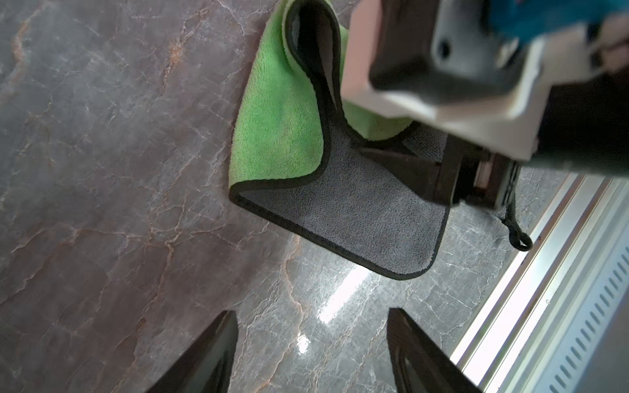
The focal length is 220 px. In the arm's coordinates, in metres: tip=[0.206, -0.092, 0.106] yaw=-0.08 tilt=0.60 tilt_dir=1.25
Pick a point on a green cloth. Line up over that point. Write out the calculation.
Green cloth: pixel (278, 137)
Where the gripper would land: (295, 270)
Gap right in the image ≈ -0.016 m
Gap up in the image ≈ 0.109 m
Image right, in the arm's axes = (cos(yaw), sin(yaw)) = (cos(-0.08), sin(-0.08)) = (0.997, -0.080)
Image up, in the arm's axes = (-sin(yaw), cos(yaw)) = (0.080, 0.997)
Move = gap right × image right + gap up × image up = -0.016 × (0.997, -0.080) + 0.109 × (0.080, 0.997) = (-0.007, 0.110) m
Target = tip + move = (0.206, -0.092) + (-0.007, 0.110) = (0.199, 0.018) m
Length of the move = √((-0.007)² + 0.110²) = 0.110 m
Lined up already (within 0.02 m)? 0.110 ≥ 0.02, so no
